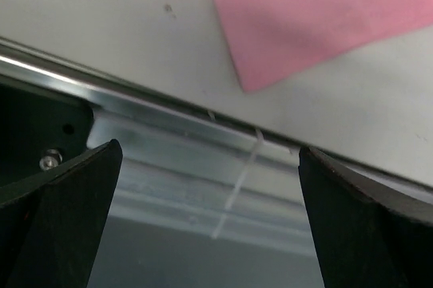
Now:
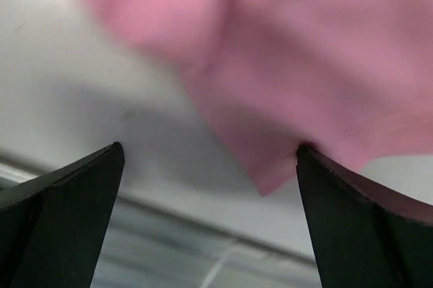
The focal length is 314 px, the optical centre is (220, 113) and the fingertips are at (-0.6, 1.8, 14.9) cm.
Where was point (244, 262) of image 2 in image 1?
[271, 157]
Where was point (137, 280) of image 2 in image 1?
[172, 189]
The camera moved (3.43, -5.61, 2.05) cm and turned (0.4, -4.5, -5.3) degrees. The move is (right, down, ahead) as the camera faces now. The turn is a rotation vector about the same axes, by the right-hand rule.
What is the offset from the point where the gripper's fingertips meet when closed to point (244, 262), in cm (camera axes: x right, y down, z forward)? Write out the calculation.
Match in image 1: (271, 157)
Lens distortion: small
With the camera's turn undone = (271, 157) rotated by (-0.4, 4.5, 5.3) degrees = (292, 166)
Shift in y = 166 - 262 = -96 px
Pixels from centre = 166 - 113 = 53 px
Depth = (focal length × move down - pixels from centre × move ahead) / shift = (314 × (-5.61) - 53 × 2.05) / (-96) = (-1761.54 - 108.65) / (-96) = -1870.19 / (-96) = 19.5 cm
Right of the camera = (x - centre x) × depth / focal length = (244 - 220) × 19.5 / 314 = 1.5 cm
Down from the camera = (y - centre y) × depth / focal length = (262 - 113) × 19.5 / 314 = 9.3 cm
Offset = (right, down, depth) - fingertips = (1.5, 9.3, 19.5) - (-0.6, 1.8, 14.9) = (2.1, 7.5, 4.6) cm
If I closed now, would that point be between the fingertips? no
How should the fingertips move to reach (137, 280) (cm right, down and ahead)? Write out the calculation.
Match in image 1: (172, 189)
Lens distortion: small
With the camera's turn undone = (172, 189) rotated by (-0.4, 4.5, 5.3) degrees = (190, 187)
Shift in y = 187 - 280 = -93 px
Pixels from centre = 187 - 113 = 74 px
Depth = (focal length × move down - pixels from centre × move ahead) / shift = (314 × (-5.61) - 74 × 2.05) / (-93) = (-1761.54 - 151.7) / (-93) = -1913.24 / (-93) = 20.6 cm
Right of the camera = (x - centre x) × depth / focal length = (137 - 220) × 20.6 / 314 = -5.4 cm
Down from the camera = (y - centre y) × depth / focal length = (280 - 113) × 20.6 / 314 = 11.0 cm
Offset = (right, down, depth) - fingertips = (-5.4, 11.0, 20.6) - (-0.6, 1.8, 14.9) = (-4.8, 9.2, 5.7) cm
If I closed now, would that point be between the fingertips? no
